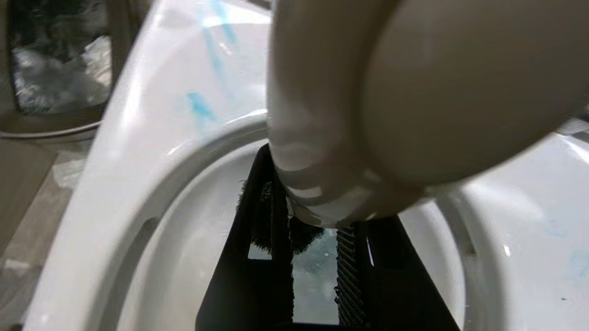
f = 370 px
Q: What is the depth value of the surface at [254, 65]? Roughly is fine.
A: 26 centimeters
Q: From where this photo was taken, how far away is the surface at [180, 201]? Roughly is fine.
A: 30 centimeters
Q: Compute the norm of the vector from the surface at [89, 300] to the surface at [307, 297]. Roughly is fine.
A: 23 centimeters
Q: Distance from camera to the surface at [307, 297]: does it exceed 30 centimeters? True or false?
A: true
